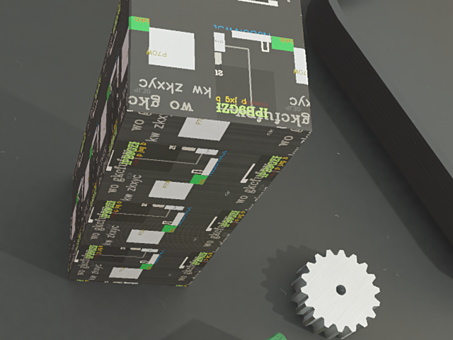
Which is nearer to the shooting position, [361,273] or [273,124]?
[273,124]

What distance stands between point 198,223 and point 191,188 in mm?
42

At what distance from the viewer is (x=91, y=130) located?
39.9 centimetres

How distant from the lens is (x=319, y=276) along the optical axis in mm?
481

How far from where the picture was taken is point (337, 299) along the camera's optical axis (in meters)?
0.478

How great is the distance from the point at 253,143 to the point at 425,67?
1.076 feet

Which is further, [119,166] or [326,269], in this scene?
[326,269]

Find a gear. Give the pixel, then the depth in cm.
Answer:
[335,295], 47.9 cm

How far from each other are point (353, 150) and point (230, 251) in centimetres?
12.2

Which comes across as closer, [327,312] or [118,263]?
[118,263]

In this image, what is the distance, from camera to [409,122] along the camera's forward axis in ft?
1.726

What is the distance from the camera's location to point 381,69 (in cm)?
53.6

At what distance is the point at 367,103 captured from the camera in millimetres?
555

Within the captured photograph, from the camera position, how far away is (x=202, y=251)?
0.419 meters

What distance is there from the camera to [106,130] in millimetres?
337

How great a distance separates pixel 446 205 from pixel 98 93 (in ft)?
0.857

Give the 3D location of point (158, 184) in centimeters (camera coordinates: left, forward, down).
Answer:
(2.9, 34.0, 0.6)

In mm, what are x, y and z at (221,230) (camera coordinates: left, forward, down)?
(2, 392, 30)
